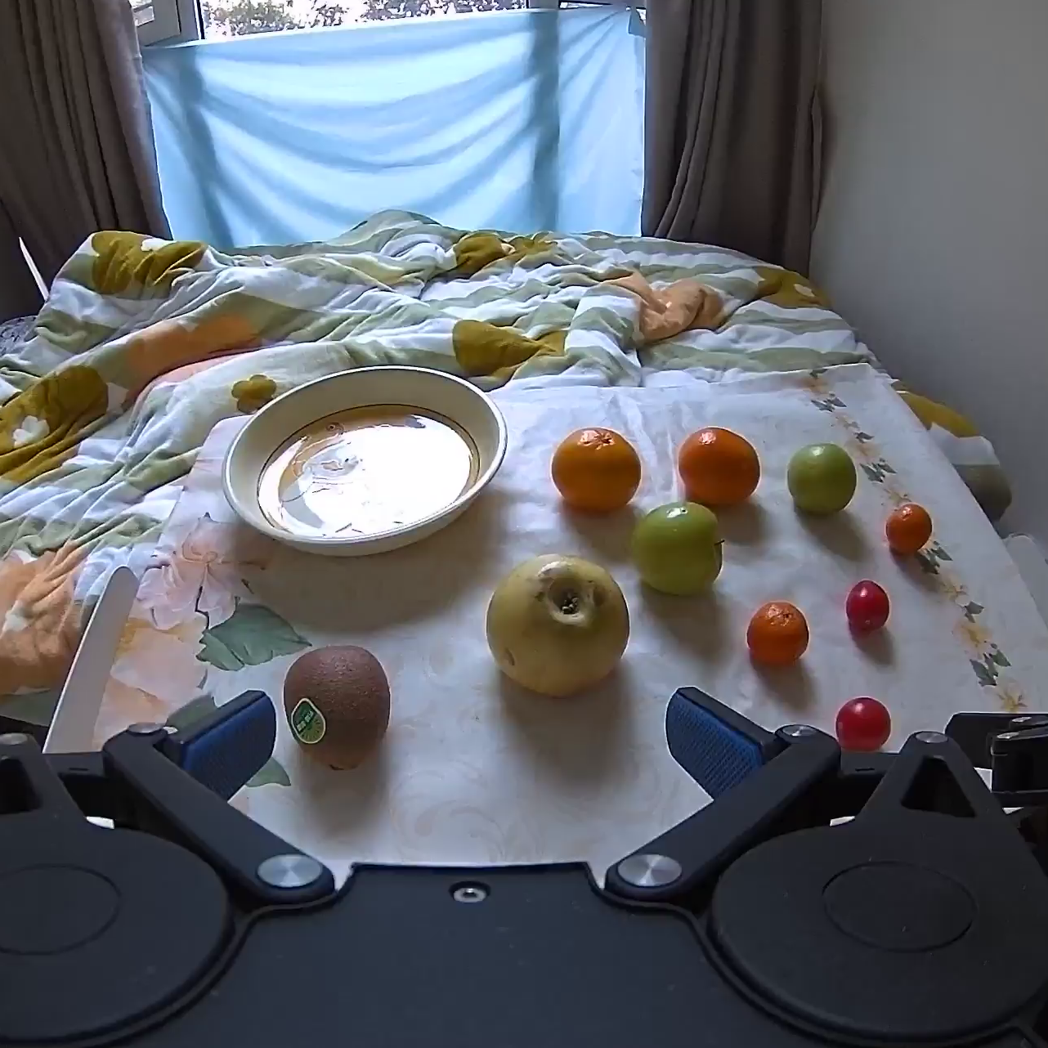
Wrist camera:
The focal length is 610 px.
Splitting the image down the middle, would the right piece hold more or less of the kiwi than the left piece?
less
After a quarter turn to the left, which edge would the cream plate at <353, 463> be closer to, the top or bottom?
bottom
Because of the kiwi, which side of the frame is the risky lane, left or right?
left
